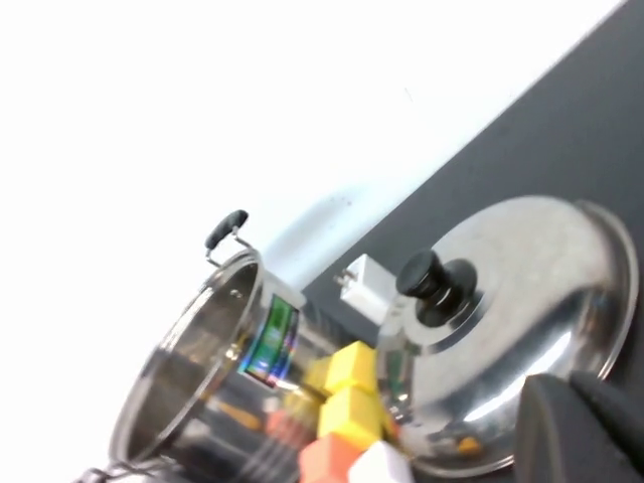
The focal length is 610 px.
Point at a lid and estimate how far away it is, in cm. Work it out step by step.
Pixel: (526, 291)
Opposite edges: (397, 419), (615, 217)
Apparent size = √((615 - 397)² + (419 - 217)²) = 297 px
Physical size ≈ 20.5 cm
Depth = focal length · physical size / apparent size = 610 · 20.5 / 297 = 42.1 cm
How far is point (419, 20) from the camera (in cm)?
62.6
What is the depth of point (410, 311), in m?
0.465
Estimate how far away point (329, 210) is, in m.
0.777
